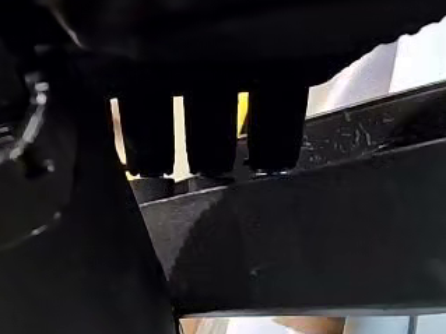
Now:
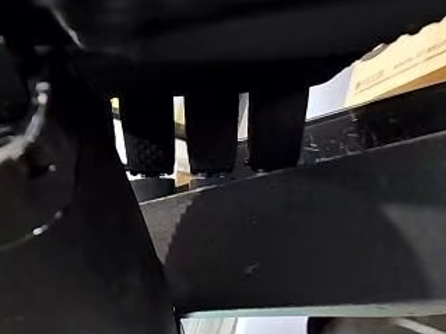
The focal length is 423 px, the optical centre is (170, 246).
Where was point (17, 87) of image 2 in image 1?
on the gripper
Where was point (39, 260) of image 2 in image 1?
on the gripper
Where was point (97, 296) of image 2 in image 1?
on the gripper
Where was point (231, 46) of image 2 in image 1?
on the gripper
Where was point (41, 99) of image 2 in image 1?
on the gripper
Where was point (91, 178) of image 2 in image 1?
on the gripper
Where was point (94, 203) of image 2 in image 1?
on the gripper
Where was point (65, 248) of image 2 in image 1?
on the gripper
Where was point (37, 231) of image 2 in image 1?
on the gripper
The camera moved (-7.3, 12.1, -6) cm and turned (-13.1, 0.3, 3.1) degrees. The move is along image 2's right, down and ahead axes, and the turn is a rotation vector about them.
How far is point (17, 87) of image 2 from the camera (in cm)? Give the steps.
Same point in image 1: it moves with the camera, so can't triangulate
Depth by eye ≈ 5.8 cm
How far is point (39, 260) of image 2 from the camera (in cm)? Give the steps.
Same point in image 1: it moves with the camera, so can't triangulate
Depth by eye ≈ 6.2 cm
